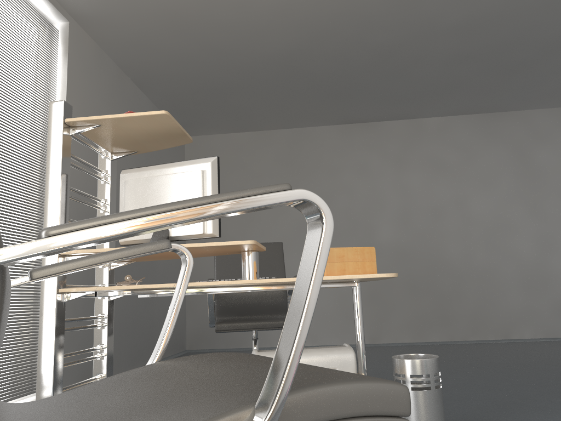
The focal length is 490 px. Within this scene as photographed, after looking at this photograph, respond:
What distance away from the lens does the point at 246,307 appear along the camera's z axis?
323cm

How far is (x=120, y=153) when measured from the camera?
2.61 meters

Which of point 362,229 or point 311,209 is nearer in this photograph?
point 311,209

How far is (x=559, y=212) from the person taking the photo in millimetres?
6238

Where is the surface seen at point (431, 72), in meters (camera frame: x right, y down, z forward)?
(1.63, -1.50, 5.26)

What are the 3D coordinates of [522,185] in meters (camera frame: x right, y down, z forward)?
(3.16, -0.33, 6.35)

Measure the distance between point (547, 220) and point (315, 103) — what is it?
334 cm

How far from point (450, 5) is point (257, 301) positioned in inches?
115

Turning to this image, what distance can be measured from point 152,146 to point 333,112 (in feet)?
13.5

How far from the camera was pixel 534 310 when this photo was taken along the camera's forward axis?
6.07 metres

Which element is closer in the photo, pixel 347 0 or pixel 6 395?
pixel 6 395

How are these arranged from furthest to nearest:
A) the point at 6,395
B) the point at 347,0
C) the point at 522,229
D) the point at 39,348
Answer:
the point at 522,229, the point at 347,0, the point at 6,395, the point at 39,348

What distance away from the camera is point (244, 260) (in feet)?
7.31

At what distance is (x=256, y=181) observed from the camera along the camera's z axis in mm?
6753

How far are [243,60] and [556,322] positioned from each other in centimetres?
490

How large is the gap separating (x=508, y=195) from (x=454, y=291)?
1.44 meters

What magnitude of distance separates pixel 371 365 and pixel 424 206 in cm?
263

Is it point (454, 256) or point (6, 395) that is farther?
point (454, 256)

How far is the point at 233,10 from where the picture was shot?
399cm

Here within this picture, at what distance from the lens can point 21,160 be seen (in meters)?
3.32

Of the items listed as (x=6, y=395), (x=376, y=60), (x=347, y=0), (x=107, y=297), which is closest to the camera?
(x=107, y=297)

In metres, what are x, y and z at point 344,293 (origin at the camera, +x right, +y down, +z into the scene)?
(0.84, 1.08, 6.36)

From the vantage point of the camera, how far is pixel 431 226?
638 centimetres
